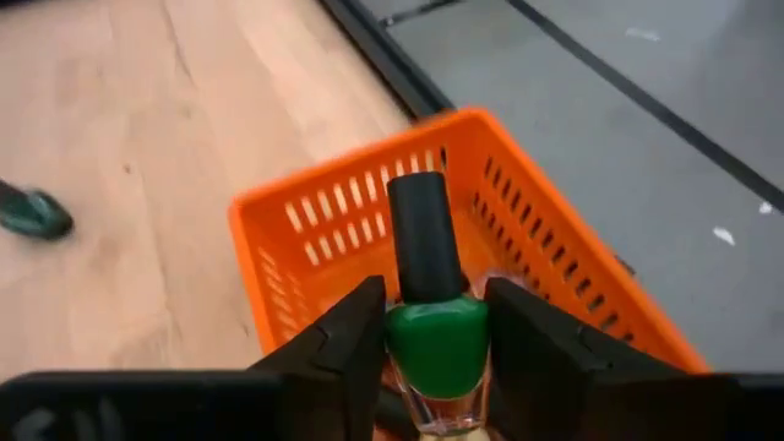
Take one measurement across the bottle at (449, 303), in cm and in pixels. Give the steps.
True size ≈ 1.9 cm
Edge pixels: (398, 303), (484, 303)
Size in the image = 484 - 398 = 86 px
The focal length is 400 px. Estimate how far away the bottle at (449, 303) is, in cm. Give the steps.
Distance from the camera = focal length * true size / size in the image = 400 * 1.9 / 86 = 8.8 cm
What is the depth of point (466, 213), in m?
0.198
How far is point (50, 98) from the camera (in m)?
0.288
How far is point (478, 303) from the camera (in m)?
0.091
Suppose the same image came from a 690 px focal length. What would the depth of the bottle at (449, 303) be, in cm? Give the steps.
Distance from the camera = focal length * true size / size in the image = 690 * 1.9 / 86 = 15.2 cm
